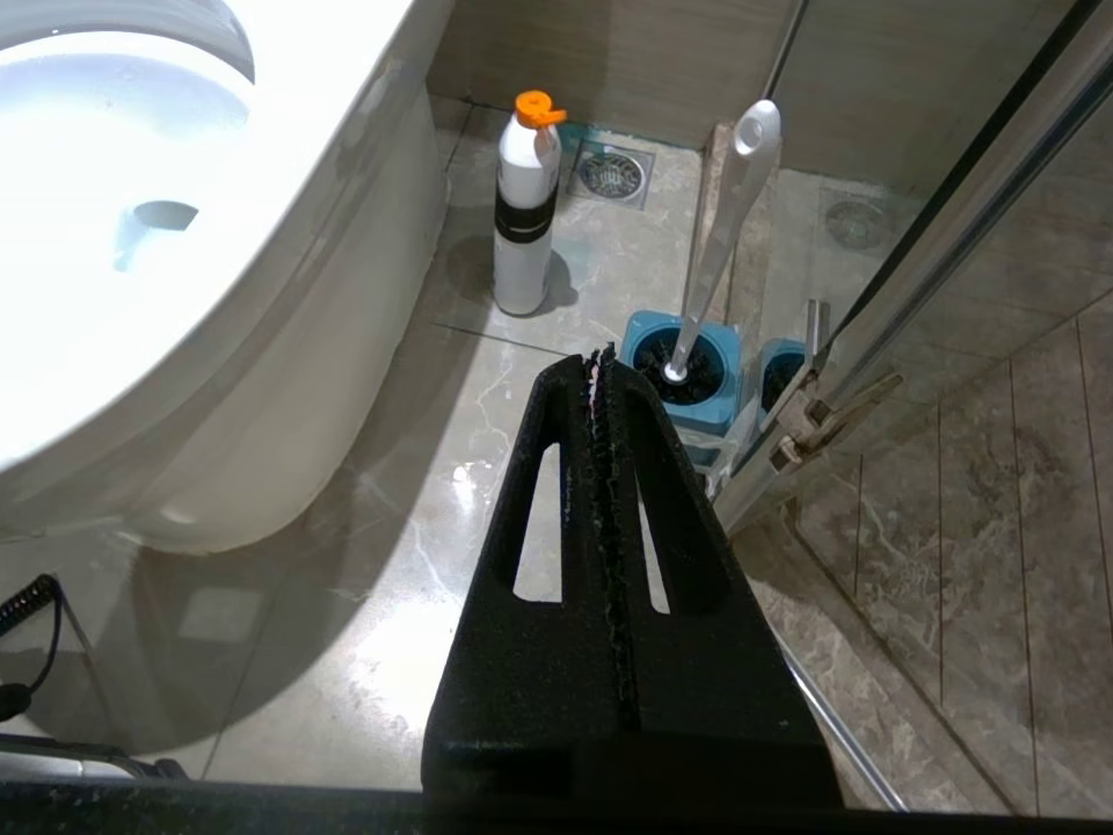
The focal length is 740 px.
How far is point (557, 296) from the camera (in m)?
0.863
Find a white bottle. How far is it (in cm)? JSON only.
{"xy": [530, 152], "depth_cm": 65.8}
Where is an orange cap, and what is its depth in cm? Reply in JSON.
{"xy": [536, 106], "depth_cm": 64.6}
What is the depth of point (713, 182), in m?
0.892
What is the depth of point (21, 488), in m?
0.349
